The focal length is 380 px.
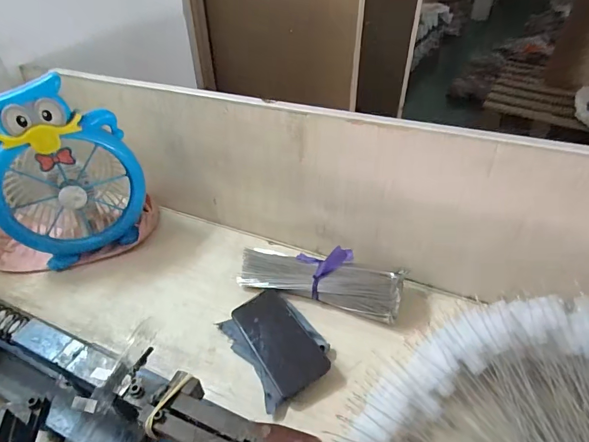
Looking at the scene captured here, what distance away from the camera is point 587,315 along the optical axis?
0.481 metres

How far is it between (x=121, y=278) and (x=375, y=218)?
1.476 ft

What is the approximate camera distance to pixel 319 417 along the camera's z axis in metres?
0.474

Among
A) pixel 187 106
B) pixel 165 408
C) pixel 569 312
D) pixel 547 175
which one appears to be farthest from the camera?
pixel 187 106

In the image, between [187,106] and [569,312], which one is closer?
[569,312]

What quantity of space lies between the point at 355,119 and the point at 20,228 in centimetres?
56.0

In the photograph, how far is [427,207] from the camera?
0.549m

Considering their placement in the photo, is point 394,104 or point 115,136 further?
point 394,104

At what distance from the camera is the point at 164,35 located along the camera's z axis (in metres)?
1.013

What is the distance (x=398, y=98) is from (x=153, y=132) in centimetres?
200.5

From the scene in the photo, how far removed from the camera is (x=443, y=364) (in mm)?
476

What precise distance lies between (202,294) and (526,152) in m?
0.503

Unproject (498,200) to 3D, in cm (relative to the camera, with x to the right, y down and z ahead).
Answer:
(26.4, -2.7, 49.0)

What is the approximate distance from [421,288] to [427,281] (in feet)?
0.064

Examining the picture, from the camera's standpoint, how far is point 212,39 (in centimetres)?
159.9

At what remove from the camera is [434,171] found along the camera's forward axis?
51.0cm

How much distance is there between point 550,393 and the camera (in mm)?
453

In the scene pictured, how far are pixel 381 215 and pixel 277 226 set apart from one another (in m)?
0.202

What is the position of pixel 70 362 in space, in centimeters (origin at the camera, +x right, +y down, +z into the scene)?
(-21.8, 13.7, 36.7)

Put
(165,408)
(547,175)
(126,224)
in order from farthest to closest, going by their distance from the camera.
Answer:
(126,224), (547,175), (165,408)

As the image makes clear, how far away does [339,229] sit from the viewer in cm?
64.0

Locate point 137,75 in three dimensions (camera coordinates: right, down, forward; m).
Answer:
(-0.408, -0.378, 0.981)
